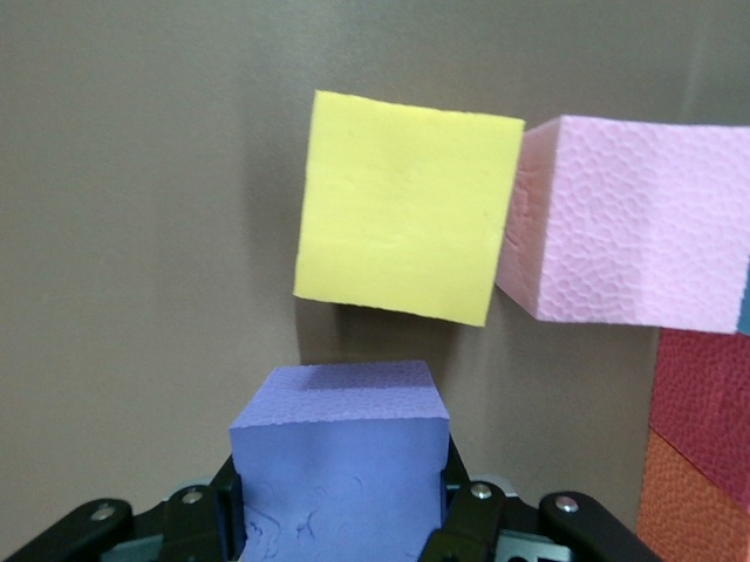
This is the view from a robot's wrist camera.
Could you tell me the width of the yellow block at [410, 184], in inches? 2 inches
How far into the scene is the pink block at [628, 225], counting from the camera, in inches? 5 inches
